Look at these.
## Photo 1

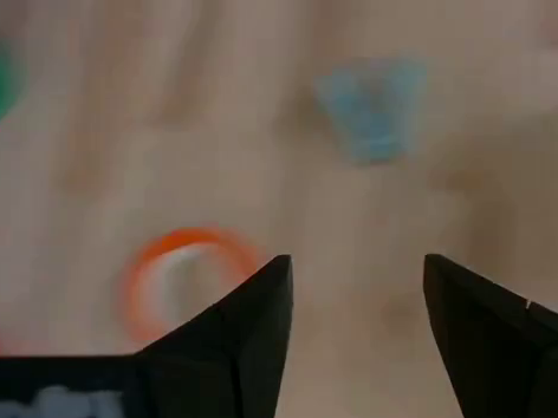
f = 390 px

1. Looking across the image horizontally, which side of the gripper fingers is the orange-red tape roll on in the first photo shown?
left
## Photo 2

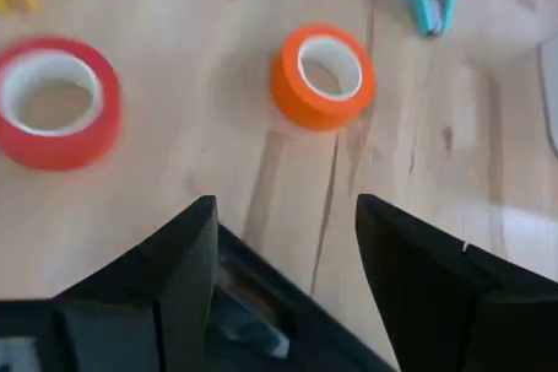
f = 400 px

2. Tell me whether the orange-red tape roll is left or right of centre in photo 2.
left
